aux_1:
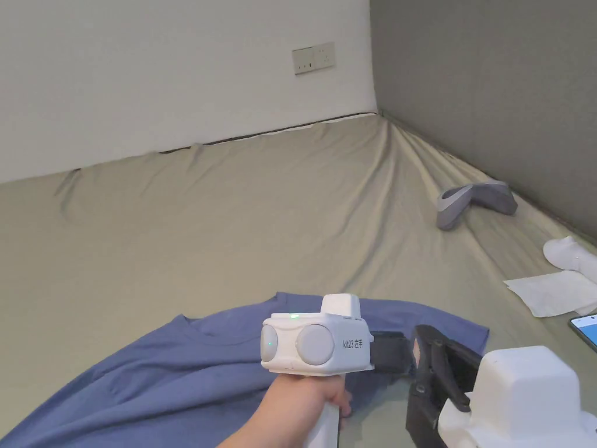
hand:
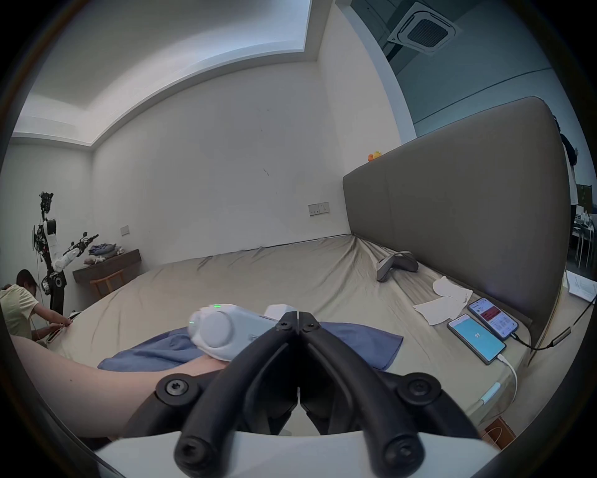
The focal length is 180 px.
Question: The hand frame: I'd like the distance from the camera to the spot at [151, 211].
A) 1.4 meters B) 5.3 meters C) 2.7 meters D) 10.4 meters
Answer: A

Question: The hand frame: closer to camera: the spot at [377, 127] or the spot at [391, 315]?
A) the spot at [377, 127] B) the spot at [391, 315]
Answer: B

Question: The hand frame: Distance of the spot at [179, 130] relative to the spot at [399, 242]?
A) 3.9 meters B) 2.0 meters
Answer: B

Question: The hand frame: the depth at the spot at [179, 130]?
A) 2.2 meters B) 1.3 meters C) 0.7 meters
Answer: B

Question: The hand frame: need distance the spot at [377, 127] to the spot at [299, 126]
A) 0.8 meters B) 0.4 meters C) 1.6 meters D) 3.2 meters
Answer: A

